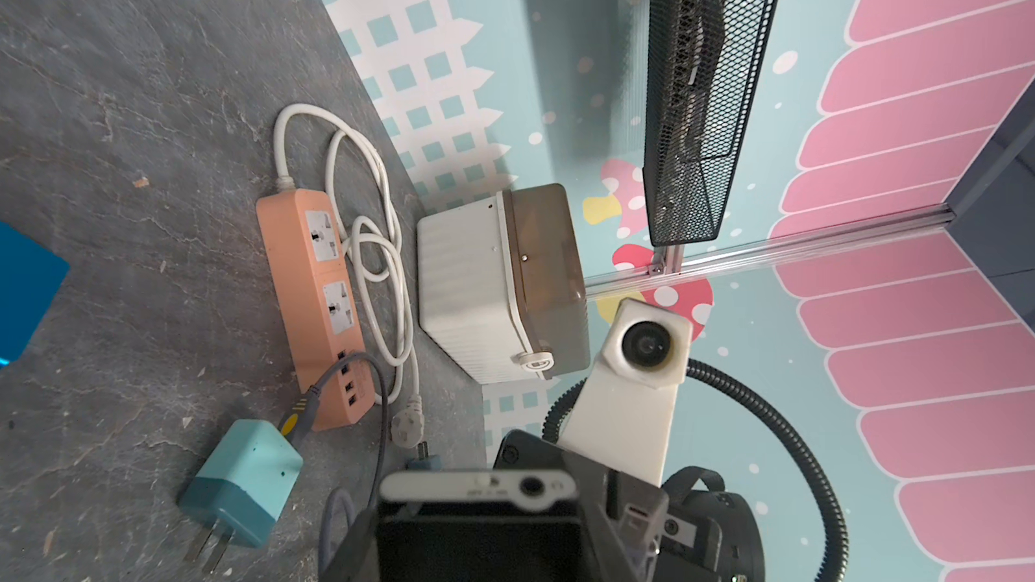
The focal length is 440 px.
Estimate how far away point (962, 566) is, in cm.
59.3
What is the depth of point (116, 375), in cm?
18.3
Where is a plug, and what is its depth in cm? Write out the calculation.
Pixel: (234, 498)
Opposite edges: (198, 471), (274, 523)
Apparent size = √((274 - 198)² + (523 - 471)²) = 92 px
True size ≈ 4.4 cm
Depth = focal length × true size / apparent size = 440 × 4.4 / 92 = 21.0 cm
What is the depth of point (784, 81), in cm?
62.6
